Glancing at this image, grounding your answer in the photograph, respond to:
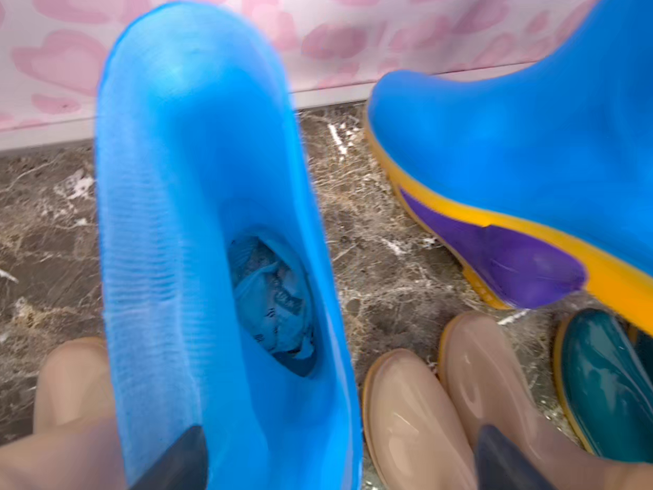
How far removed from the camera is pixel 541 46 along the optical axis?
0.498 metres

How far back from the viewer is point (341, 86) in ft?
1.457

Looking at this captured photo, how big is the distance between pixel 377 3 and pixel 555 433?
0.410 m

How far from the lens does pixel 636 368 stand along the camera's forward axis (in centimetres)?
35.4

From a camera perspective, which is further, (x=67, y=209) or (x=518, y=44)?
(x=518, y=44)

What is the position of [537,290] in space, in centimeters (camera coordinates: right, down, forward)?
(20.5, 4.1, 33.3)

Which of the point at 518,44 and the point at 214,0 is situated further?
the point at 518,44

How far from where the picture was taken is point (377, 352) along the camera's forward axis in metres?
0.367

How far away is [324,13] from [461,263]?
28.3cm

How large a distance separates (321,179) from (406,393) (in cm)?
22.6

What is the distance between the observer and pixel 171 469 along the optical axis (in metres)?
0.080

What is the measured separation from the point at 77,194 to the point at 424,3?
0.394 metres

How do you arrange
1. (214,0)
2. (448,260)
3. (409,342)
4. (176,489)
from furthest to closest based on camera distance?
(448,260) → (409,342) → (214,0) → (176,489)

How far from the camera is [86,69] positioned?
331 millimetres

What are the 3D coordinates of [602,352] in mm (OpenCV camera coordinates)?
(296, 108, 367)

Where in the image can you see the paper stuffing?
[270,305]

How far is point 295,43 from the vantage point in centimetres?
37.2

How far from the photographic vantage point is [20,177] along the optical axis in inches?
13.66
